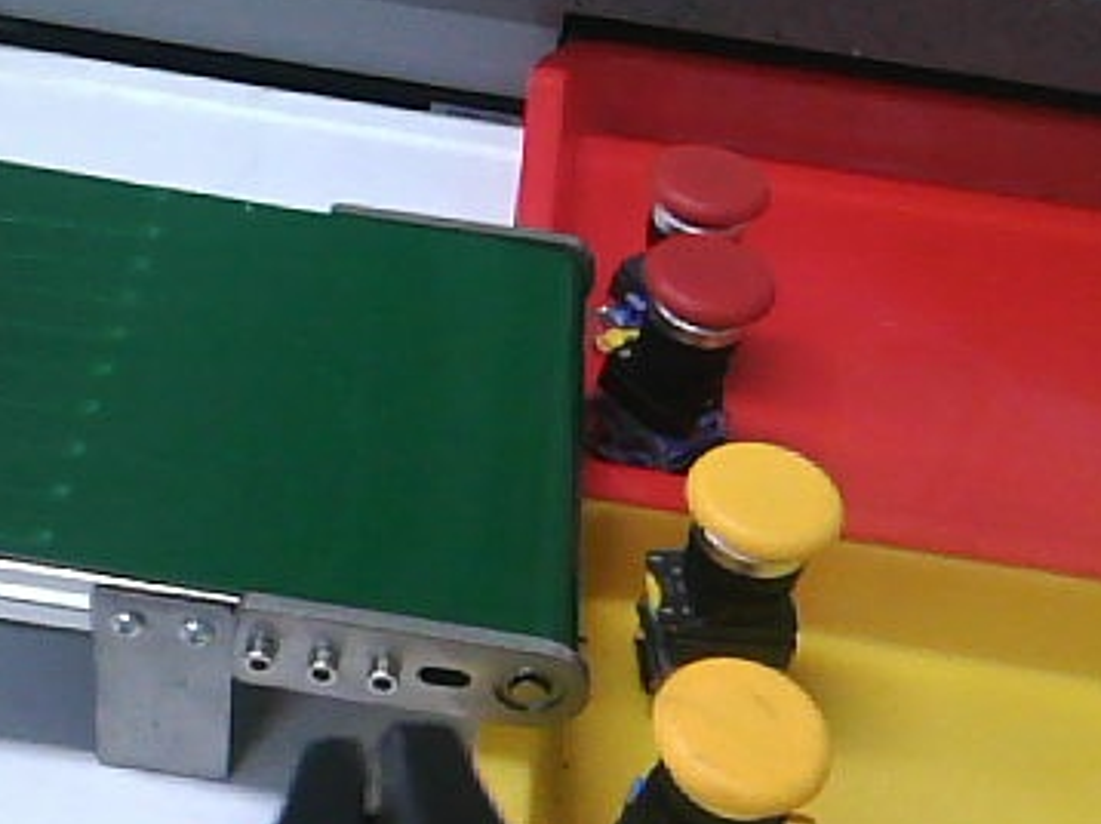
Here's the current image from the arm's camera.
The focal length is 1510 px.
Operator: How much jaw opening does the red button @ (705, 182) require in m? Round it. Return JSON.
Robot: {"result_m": 0.03}
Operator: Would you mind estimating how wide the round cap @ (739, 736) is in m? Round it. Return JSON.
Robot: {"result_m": 0.04}
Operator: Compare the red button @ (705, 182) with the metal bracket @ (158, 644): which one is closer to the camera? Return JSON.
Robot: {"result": "metal bracket"}
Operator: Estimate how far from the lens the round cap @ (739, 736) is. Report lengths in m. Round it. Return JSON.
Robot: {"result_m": 0.32}
